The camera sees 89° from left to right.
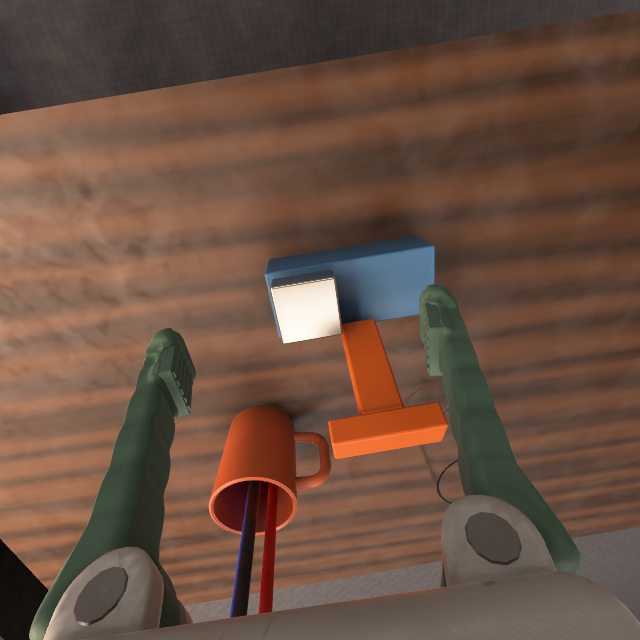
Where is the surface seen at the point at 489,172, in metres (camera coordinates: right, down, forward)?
(0.149, -0.130, 0.284)

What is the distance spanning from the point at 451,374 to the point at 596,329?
0.36m

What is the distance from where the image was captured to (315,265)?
0.26 m

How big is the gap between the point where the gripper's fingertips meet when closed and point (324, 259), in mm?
110

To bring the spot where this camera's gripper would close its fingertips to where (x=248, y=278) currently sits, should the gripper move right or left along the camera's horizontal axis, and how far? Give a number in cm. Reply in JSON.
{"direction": "left", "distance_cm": 5.9}

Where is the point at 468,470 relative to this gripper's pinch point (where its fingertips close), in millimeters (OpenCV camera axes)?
(46, 31, -96)

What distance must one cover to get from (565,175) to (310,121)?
233mm

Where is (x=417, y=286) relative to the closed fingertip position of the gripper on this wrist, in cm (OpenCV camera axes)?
(9.1, -3.5, 9.5)

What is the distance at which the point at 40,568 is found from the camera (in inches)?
18.14

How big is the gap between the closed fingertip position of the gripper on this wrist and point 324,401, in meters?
0.22

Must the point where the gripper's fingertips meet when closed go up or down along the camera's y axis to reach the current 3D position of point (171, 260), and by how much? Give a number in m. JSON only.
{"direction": "up", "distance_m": 0.061}

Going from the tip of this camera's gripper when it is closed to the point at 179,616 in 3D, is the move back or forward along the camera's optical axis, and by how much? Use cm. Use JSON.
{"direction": "back", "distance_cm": 10.4}

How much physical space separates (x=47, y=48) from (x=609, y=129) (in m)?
1.21

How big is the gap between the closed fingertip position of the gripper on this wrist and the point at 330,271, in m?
0.09

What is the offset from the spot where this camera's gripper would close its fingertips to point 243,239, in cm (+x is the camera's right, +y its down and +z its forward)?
(-6.0, -8.0, 11.5)

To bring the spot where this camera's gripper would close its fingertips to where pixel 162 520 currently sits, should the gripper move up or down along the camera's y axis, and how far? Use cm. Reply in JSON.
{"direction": "down", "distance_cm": 5.4}

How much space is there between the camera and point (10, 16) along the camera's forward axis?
787 millimetres

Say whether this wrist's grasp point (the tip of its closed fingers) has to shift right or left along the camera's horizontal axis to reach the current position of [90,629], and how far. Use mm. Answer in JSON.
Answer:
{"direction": "left", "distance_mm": 32}

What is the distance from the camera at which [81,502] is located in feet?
1.35

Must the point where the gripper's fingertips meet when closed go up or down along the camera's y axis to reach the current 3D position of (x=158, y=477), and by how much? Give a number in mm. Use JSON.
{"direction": "down", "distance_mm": 45}
